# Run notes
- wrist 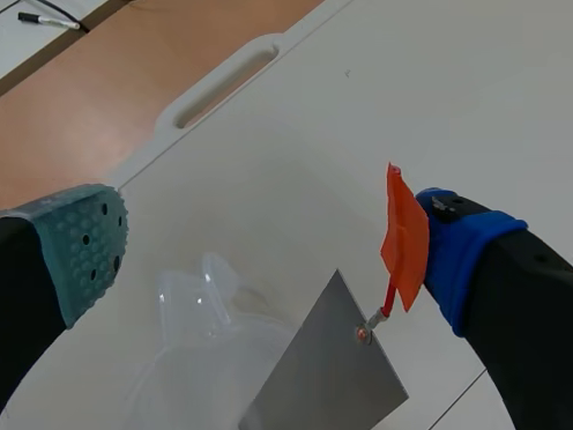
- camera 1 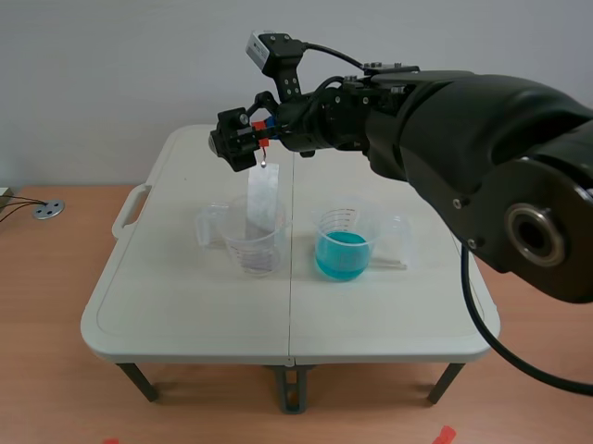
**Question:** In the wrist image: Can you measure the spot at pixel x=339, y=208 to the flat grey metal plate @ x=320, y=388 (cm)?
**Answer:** 15.8 cm

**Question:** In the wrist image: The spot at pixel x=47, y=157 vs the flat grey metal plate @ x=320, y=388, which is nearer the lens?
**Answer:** the flat grey metal plate @ x=320, y=388

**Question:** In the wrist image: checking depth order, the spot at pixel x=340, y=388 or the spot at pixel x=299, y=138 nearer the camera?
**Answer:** the spot at pixel x=340, y=388

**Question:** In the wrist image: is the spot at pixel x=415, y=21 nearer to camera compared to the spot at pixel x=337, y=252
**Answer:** no

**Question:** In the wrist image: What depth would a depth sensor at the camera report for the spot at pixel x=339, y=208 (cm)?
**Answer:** 31.1 cm

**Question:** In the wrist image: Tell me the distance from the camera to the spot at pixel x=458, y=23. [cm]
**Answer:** 34.9 cm

